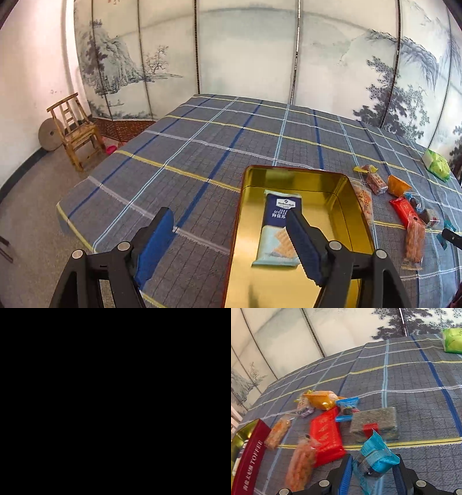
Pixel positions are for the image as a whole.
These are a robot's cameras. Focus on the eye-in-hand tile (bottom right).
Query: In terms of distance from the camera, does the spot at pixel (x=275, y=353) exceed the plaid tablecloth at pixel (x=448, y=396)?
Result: Yes.
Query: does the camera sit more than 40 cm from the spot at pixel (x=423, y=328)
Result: Yes.
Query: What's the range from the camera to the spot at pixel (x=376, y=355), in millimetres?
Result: 407 mm.
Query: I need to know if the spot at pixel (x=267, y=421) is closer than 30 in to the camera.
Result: Yes.
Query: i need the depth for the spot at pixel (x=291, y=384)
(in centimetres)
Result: 55.6 cm.
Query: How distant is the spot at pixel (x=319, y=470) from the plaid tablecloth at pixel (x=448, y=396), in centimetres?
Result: 22.5 cm.
